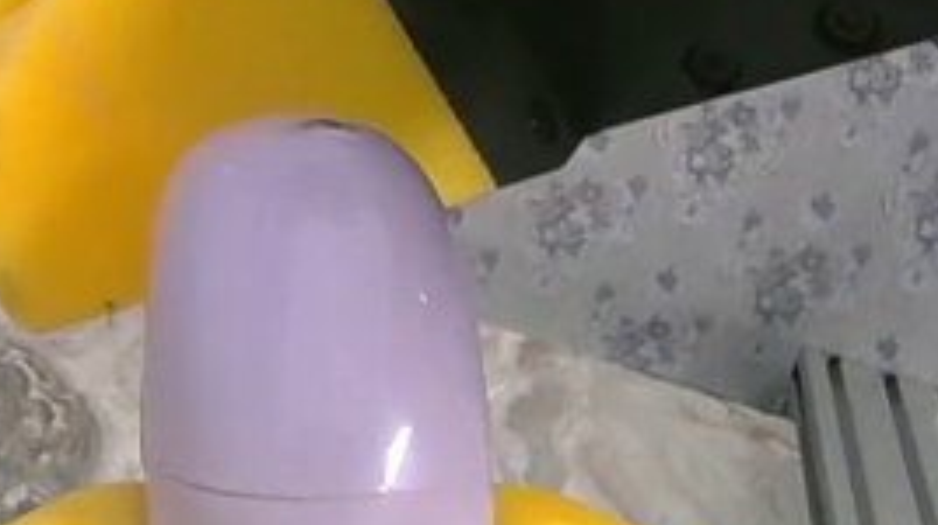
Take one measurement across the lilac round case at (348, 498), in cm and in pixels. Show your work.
True span ~ 1.9 cm
Endpoints: (147, 510), (486, 491)
Span in pixels = sqrt((486 - 147)**2 + (510 - 491)**2) = 340 px
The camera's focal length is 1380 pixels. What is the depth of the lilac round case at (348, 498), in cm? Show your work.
Depth = focal length * true span / span in pixels = 1380 * 1.9 / 340 = 7.7 cm
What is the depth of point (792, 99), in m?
0.67
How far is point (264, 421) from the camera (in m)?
0.07
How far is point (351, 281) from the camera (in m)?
0.08
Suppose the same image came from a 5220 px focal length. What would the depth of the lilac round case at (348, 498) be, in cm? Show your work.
Depth = focal length * true span / span in pixels = 5220 * 1.9 / 340 = 29.2 cm
